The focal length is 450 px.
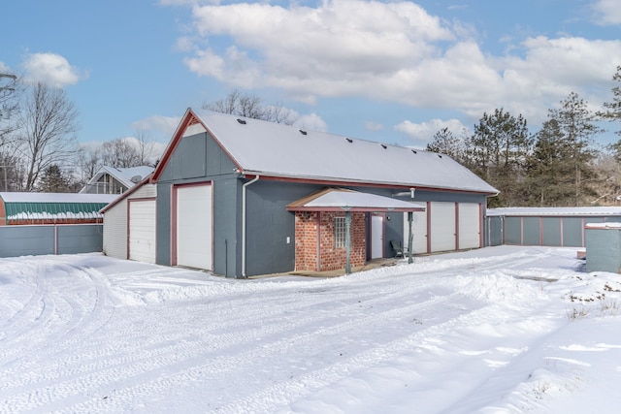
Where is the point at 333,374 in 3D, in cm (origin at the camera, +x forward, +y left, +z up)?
(523, -26, -195)

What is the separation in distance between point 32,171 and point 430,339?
1558 inches

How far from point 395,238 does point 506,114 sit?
2432 cm

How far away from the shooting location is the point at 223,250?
45.7 ft

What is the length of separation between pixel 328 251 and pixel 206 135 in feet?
18.4

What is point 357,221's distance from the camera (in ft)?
52.5

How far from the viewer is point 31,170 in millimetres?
36969

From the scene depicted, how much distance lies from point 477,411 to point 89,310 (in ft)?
26.2

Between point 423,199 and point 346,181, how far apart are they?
5808mm

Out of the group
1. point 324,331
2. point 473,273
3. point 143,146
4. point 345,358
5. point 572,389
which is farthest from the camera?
point 143,146

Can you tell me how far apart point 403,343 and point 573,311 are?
3802mm

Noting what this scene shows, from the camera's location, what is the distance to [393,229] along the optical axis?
1911 cm

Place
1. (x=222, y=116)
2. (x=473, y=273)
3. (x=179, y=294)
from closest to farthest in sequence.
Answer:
(x=179, y=294)
(x=473, y=273)
(x=222, y=116)

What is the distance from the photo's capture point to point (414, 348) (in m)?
6.20

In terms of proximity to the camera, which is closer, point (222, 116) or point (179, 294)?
point (179, 294)

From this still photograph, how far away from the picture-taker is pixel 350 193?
16.0 metres

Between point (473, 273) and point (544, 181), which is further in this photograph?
point (544, 181)

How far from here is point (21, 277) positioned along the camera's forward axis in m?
13.8

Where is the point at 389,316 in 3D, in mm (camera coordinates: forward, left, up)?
(8234, -1445, -2003)

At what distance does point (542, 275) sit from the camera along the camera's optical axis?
43.8 ft

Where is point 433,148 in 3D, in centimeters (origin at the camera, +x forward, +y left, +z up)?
(4256, -1159, 550)

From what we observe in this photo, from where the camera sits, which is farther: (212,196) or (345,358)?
(212,196)

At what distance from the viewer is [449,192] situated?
2255cm
